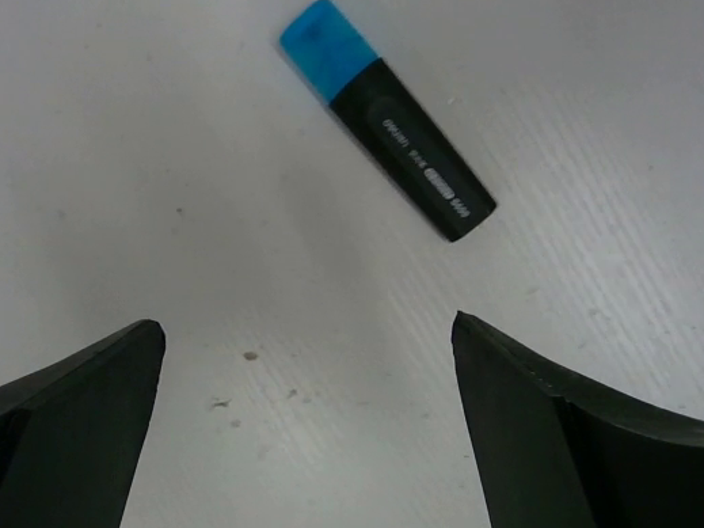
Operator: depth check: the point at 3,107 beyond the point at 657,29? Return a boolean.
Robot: true
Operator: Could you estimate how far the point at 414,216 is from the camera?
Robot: about 21.9 cm
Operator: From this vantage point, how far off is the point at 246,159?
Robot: about 22.4 cm
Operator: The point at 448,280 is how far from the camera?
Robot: about 22.1 cm
